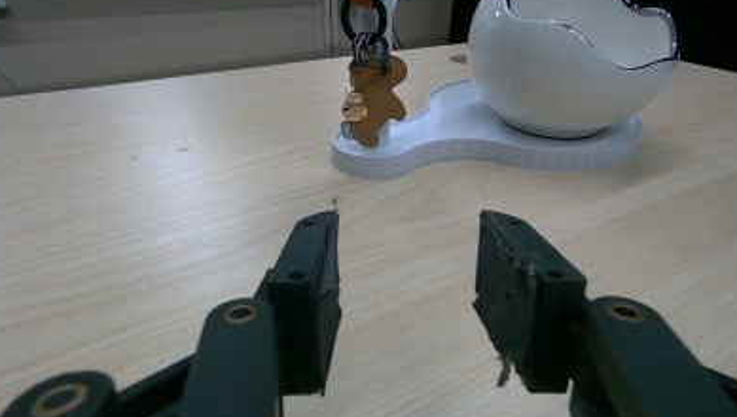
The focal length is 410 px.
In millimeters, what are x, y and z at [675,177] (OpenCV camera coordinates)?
(209, -21, 274)

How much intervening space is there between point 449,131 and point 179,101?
25.7 cm

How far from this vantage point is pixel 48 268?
7.77 inches

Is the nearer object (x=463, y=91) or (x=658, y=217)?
(x=658, y=217)

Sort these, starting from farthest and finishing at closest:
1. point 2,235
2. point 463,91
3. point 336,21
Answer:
1. point 336,21
2. point 463,91
3. point 2,235

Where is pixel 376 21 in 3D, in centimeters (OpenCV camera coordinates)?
(0.4, -10.3, 22.8)

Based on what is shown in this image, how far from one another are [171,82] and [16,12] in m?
1.11

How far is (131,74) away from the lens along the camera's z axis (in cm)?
135.0

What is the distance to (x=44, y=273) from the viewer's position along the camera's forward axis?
0.19 m

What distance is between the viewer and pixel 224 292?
18.4 cm

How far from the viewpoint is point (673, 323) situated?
0.551ft

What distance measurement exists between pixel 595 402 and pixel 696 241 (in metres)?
0.21

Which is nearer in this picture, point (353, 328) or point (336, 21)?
point (353, 328)

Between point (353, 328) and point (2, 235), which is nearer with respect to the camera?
point (353, 328)

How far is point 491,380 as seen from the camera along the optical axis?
0.481ft

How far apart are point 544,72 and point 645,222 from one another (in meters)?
0.10

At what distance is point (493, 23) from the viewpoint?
0.843 feet

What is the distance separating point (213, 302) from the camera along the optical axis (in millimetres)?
180

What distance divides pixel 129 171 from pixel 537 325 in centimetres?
28.3

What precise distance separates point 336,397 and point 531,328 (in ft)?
0.31

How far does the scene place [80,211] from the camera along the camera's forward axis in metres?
0.24

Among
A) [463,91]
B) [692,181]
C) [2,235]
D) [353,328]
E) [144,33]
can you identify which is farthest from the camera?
[144,33]

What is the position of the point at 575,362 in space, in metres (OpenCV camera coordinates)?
(0.035, 0.026, 0.068)
